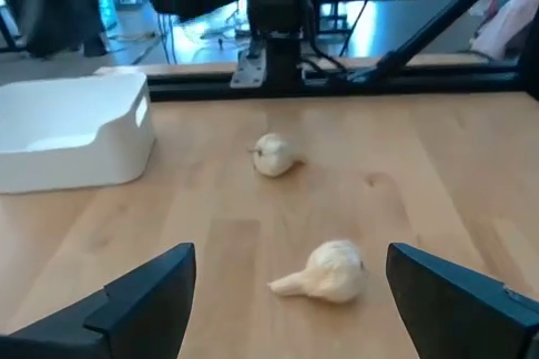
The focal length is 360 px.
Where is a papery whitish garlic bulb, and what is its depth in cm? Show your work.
Position in the image: (329, 280)
Opposite edges: (307, 259), (339, 301)
Size in pixels = √((339 − 307)² + (301 − 259)²) = 53 px
Actual size ≈ 3.7 cm
Distance from the camera = focal length × actual size / size in pixels = 360 × 3.7 / 53 = 25.1 cm
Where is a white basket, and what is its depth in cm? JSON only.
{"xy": [95, 137], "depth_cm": 36.7}
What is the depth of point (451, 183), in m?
0.374
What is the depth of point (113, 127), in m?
0.366
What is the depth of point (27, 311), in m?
0.284
